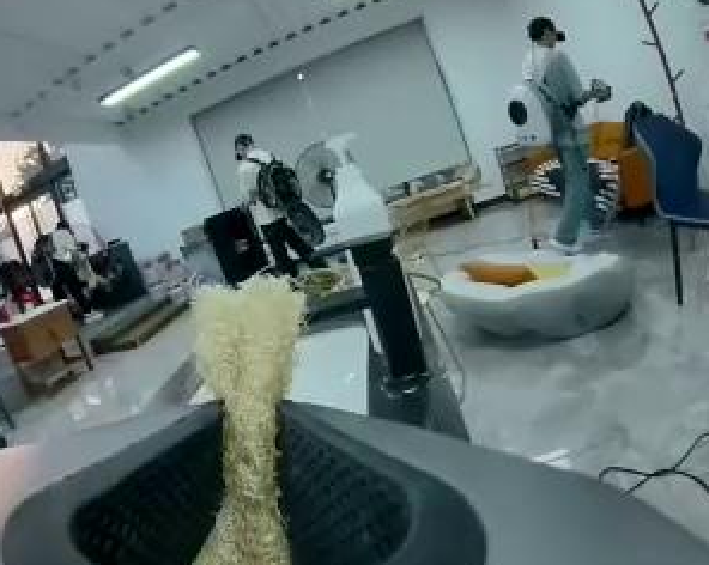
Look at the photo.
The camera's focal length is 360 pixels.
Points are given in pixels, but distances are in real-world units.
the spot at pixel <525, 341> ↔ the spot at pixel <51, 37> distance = 400 centimeters.
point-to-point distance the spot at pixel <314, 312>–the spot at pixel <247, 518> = 33 centimeters.
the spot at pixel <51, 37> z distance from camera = 184 centimeters.
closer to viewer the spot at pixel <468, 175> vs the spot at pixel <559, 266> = The spot at pixel <559, 266>.
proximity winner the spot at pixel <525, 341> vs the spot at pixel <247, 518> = The spot at pixel <247, 518>.
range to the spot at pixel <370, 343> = 58 centimeters.
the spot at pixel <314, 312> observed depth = 43 centimeters.
